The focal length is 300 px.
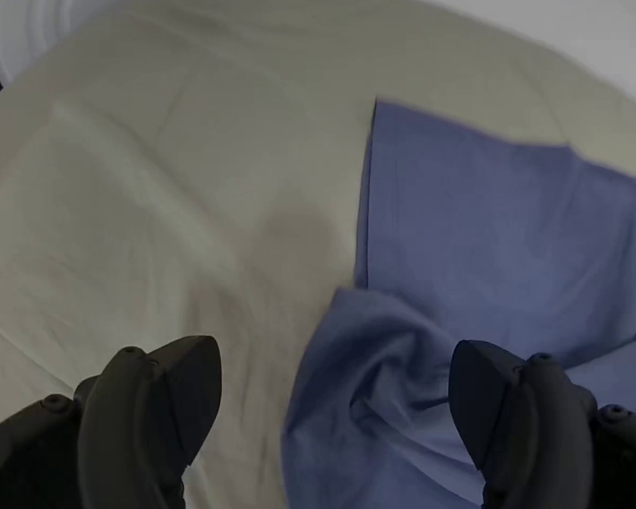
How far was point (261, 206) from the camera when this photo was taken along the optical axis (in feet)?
0.624

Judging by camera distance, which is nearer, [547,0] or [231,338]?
[231,338]

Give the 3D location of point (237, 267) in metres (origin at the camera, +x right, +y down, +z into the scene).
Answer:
(-0.046, 0.008, 0.171)

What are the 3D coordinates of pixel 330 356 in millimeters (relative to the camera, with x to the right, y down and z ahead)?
(6, 53, 151)

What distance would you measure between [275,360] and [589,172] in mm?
358

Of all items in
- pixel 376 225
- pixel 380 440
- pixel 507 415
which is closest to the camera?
pixel 507 415

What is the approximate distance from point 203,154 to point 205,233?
0.222ft

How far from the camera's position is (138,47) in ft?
0.906

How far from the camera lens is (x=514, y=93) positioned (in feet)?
1.010

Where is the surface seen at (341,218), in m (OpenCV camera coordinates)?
(0.015, -0.023, 0.192)

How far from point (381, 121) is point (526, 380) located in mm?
224

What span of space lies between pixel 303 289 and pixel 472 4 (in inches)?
34.13

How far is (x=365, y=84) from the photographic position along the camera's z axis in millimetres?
265

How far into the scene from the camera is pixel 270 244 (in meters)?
0.180

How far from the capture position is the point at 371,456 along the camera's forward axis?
0.130 meters

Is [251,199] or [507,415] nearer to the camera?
[507,415]

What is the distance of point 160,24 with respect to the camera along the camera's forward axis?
12.22 inches

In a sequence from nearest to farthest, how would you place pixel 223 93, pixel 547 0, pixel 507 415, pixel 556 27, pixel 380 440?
pixel 507 415 → pixel 380 440 → pixel 223 93 → pixel 547 0 → pixel 556 27

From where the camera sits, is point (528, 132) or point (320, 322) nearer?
point (320, 322)

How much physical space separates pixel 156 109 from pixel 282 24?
0.225m

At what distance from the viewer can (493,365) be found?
8.0cm

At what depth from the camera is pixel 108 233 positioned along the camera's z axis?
171mm

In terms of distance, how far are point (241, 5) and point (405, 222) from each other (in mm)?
433
